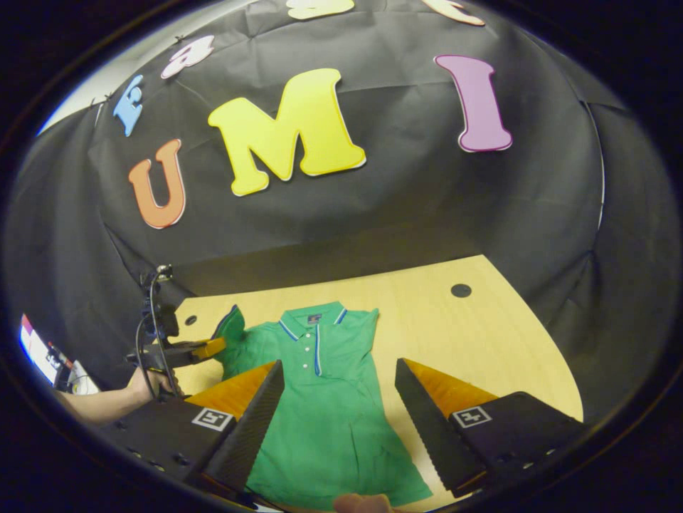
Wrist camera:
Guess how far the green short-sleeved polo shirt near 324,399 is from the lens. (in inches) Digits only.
13.2
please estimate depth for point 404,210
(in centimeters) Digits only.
52.3
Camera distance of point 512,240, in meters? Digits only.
0.532
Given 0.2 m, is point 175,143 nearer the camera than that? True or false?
False
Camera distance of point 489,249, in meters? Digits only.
0.585
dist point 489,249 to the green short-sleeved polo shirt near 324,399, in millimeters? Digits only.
627
